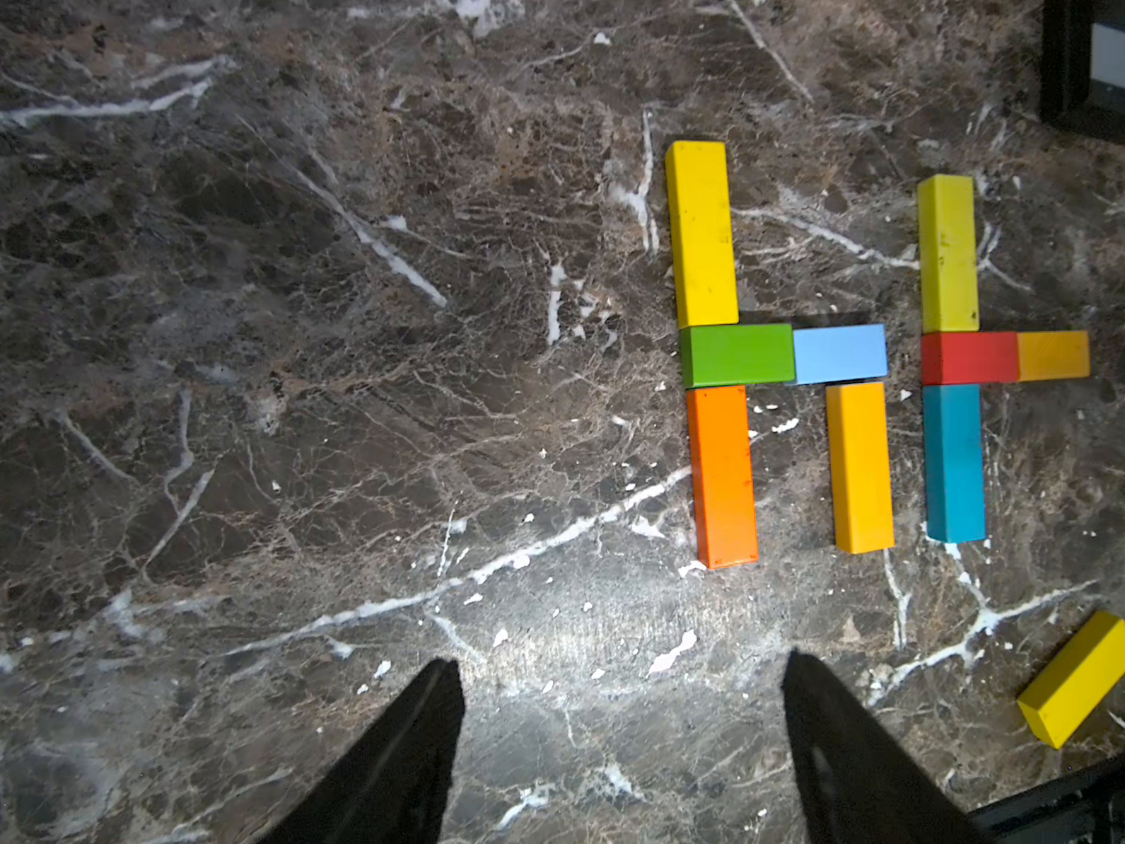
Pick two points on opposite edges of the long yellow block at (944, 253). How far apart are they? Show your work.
Physical size ≈ 3.4 cm
Edge pixels: (920, 254), (975, 252)
Size in the image = √((975 − 920)² + (254 − 252)²) = 55 px
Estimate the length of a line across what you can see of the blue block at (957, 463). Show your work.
Physical size ≈ 3.5 cm
Edge pixels: (926, 465), (983, 462)
Size in the image = √((983 − 926)² + (465 − 462)²) = 57 px
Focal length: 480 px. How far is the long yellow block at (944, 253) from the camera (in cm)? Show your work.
Depth = focal length × physical size / size in the image = 480 × 3.4 / 55 = 29.7 cm
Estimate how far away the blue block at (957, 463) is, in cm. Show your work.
Depth = focal length × physical size / size in the image = 480 × 3.5 / 57 = 29.5 cm
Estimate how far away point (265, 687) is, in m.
0.212
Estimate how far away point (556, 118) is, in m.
0.246
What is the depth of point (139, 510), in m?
0.202
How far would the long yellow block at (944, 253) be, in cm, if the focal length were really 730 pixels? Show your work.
Depth = focal length × physical size / size in the image = 730 × 3.4 / 55 = 45.1 cm
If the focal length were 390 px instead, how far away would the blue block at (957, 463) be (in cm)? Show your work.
Depth = focal length × physical size / size in the image = 390 × 3.5 / 57 = 23.9 cm
